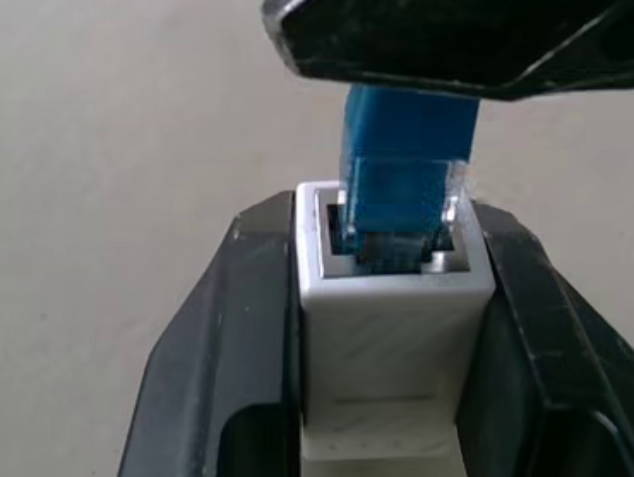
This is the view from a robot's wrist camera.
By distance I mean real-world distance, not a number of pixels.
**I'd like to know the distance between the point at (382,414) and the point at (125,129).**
roughly 6.4 cm

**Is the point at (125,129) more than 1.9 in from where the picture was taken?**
yep

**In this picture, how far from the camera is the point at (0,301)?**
roughly 9.6 cm

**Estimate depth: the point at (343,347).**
roughly 7.3 cm

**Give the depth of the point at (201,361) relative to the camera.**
roughly 6.2 cm

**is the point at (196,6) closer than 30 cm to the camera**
yep

